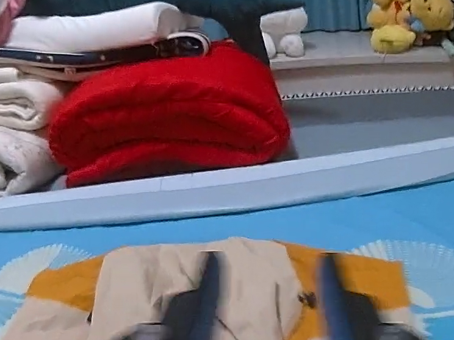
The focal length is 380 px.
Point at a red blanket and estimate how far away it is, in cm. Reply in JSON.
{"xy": [197, 112], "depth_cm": 77.0}
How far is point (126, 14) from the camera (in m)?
0.811
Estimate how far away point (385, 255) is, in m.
0.553
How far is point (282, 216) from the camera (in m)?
0.685
